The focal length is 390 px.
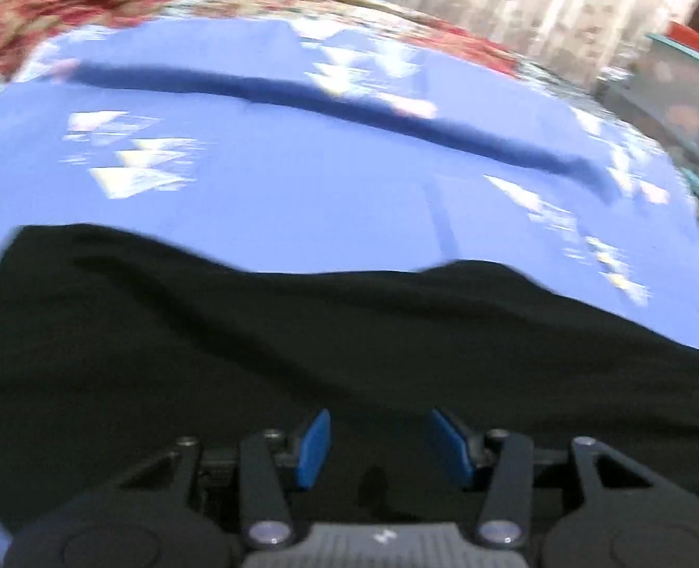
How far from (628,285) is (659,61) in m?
1.135

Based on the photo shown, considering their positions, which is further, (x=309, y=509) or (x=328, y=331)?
(x=328, y=331)

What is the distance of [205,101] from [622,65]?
1.439m

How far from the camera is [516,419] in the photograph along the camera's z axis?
0.227 meters

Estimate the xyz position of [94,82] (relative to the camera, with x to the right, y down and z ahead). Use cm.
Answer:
(-41.1, -32.9, 46.0)

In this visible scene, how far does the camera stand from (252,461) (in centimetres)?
8.2

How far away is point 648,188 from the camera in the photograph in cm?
63.9

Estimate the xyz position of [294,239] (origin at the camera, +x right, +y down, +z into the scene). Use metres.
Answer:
(-0.045, -0.037, 0.319)

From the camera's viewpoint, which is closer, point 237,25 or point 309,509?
point 309,509

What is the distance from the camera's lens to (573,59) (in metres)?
1.112

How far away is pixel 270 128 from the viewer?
45.5cm

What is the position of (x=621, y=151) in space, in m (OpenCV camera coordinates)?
(0.565, -0.302, 0.650)

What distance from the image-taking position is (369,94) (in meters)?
0.523

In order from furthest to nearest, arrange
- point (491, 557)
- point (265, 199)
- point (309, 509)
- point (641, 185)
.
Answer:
point (641, 185), point (265, 199), point (309, 509), point (491, 557)

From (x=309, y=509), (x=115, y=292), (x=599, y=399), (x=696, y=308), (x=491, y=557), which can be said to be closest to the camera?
(x=491, y=557)

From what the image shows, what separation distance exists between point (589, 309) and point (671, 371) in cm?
12.2

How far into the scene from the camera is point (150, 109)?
17.17 inches

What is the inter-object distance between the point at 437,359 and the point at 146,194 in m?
0.279

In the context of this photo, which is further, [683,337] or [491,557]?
[683,337]

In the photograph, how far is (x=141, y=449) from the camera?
0.162 metres

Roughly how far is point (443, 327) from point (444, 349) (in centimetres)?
1.8

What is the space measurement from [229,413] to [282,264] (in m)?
0.133

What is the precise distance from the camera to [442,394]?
0.229 metres
